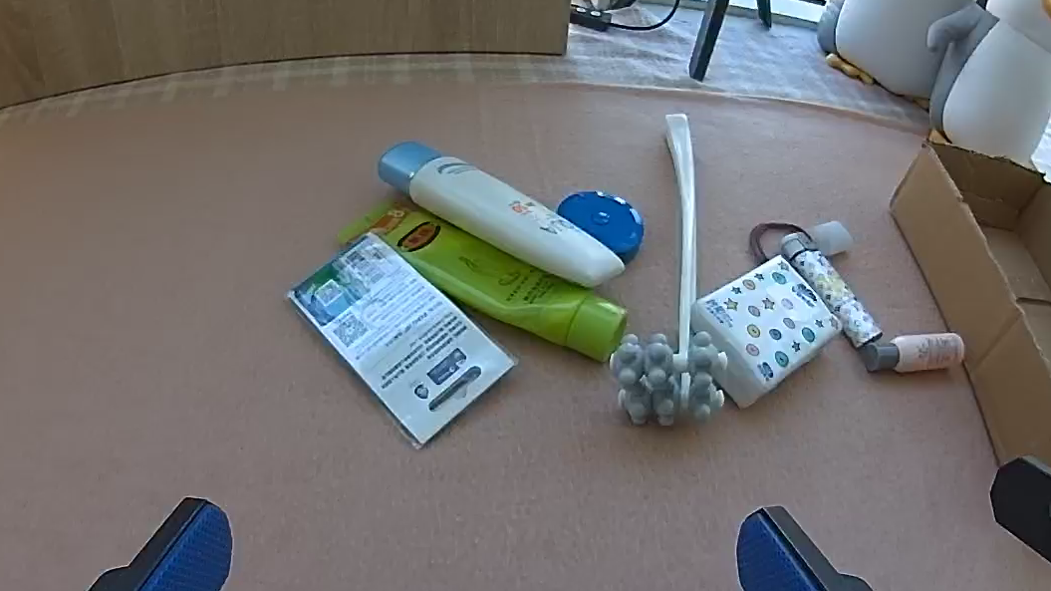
Q1. If a scanner swept across the photo starting from its left edge, which would it reach first, the blue round lid @ <602, 217> or the printed sachet @ <399, 335>?
(A) the printed sachet (B) the blue round lid
A1. A

Q2. If the camera pans steadily, which direction, right or left, makes the pink bottle @ <919, 351> drop out of view soonest?
(A) right (B) left
A2. B

Q3. Which is nearer to bumping into the top border of the picture: the pink bottle @ <919, 351> or the blue round lid @ <602, 217>?
(A) the pink bottle (B) the blue round lid
A3. B

Q4. To find the patterned small tube @ <837, 281> in a copy of this photo flipped top-to-bottom, should you look on the left or right?
(A) left (B) right
A4. B

Q5. Name the side of the printed sachet @ <399, 335> where the pink bottle @ <919, 351> isn't, right or left.
(A) left (B) right
A5. A

